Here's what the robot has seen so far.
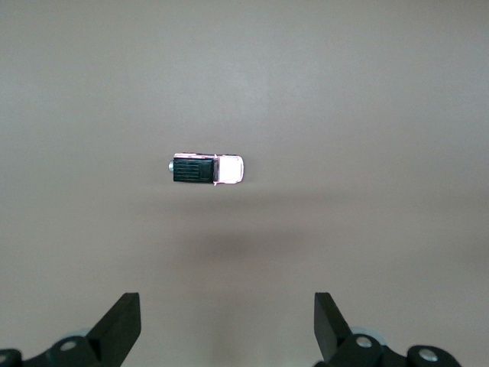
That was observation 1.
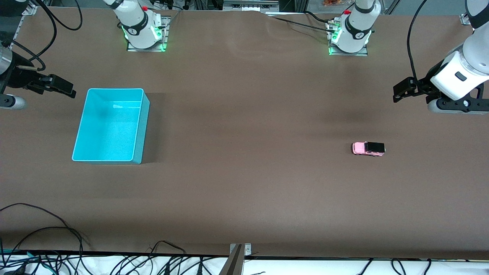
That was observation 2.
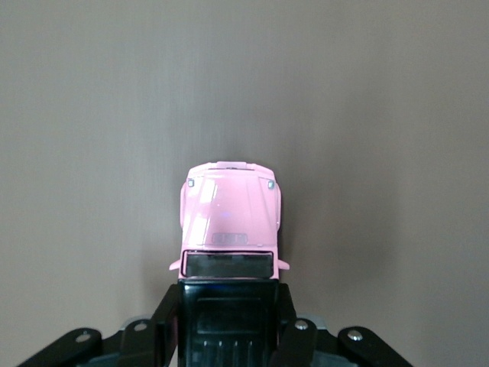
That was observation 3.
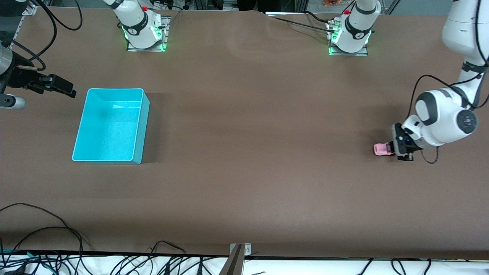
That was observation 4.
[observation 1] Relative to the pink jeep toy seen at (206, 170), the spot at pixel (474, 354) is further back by 106 millimetres.
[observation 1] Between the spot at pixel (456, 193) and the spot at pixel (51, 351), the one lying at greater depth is the spot at pixel (456, 193).
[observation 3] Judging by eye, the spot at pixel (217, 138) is 168 millimetres from the camera.
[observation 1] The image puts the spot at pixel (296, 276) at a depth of 597 millimetres.
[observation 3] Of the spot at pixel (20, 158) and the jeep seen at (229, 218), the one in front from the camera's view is the jeep seen at (229, 218).
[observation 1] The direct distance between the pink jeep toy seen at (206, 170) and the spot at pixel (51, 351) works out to 429 millimetres.
